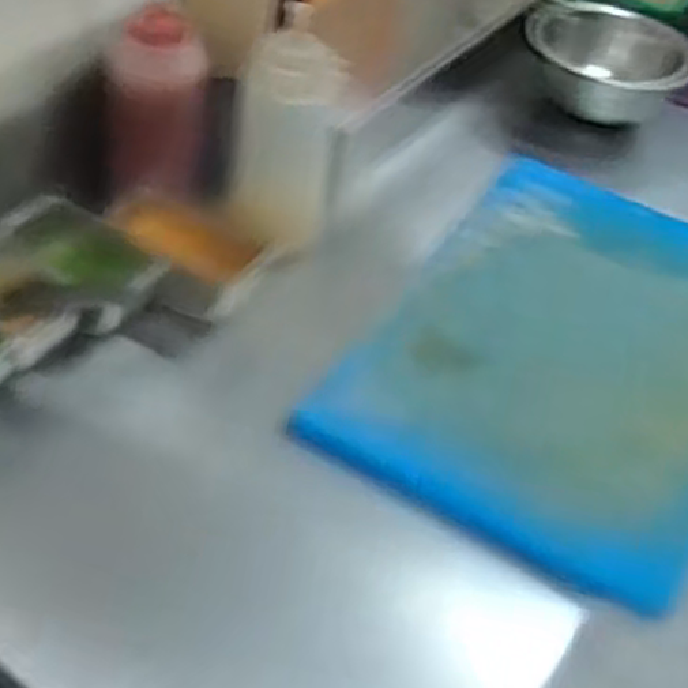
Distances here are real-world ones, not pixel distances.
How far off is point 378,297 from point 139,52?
0.291 m

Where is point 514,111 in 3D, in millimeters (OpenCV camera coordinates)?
(196, -272, 1238)

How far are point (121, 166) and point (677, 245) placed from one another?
521mm

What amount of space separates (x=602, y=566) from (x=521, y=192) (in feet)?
1.407

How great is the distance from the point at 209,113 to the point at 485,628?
0.474m

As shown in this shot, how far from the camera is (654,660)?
5.056 feet

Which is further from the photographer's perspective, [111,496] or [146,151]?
[146,151]

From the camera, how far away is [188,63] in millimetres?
859

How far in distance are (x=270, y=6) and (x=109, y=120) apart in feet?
0.558

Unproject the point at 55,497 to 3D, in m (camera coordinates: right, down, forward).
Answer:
(-0.213, 0.113, 0.755)

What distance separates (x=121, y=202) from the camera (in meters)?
0.915

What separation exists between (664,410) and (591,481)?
0.350 ft

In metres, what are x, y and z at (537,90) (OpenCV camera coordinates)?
(0.217, -0.289, 1.211)

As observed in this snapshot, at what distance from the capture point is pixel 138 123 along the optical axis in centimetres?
88.1

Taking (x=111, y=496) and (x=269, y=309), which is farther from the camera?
(x=269, y=309)

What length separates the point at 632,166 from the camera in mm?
1225

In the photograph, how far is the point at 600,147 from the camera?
123.5 centimetres

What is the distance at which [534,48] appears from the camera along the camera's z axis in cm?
118.7

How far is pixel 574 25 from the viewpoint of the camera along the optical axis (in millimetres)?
1180

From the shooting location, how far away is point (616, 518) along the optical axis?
29.90 inches
